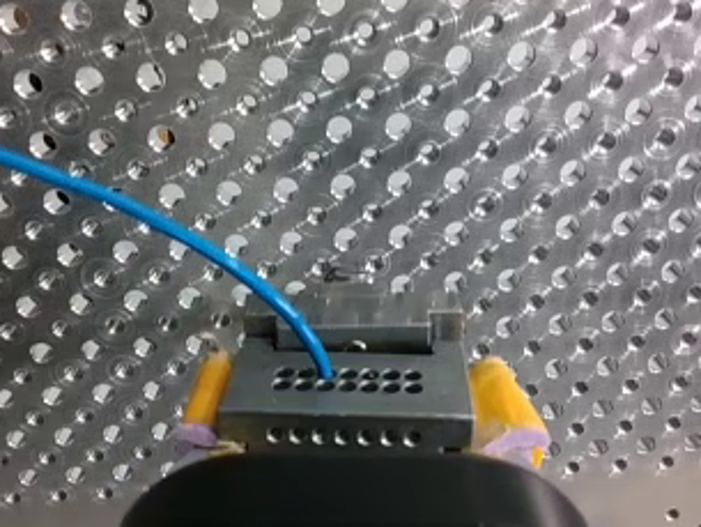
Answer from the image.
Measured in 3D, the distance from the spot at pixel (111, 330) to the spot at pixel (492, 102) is seventeen centimetres.
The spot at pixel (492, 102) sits twenty-four centimetres from the camera.
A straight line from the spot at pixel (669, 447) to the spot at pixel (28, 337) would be twenty-seven centimetres long.
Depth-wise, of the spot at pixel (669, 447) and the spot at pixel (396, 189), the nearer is the spot at pixel (396, 189).
